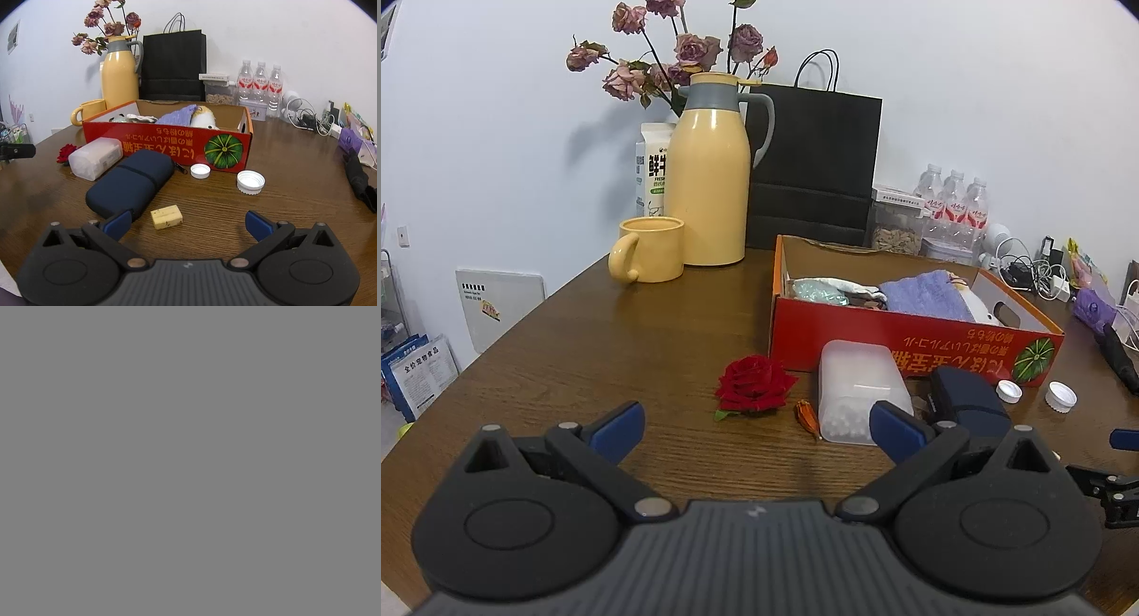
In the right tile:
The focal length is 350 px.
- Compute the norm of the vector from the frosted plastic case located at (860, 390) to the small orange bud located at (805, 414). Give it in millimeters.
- Approx. 47 mm.
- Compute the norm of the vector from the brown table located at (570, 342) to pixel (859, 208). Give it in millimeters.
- Approx. 544 mm.
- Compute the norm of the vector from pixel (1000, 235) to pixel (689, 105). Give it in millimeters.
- Approx. 714 mm.
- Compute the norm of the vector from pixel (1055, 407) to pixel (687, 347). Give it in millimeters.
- Approx. 401 mm.
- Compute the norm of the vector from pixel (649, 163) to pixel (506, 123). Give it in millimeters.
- Approx. 576 mm.
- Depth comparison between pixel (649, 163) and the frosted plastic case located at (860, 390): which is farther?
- Pixel (649, 163).
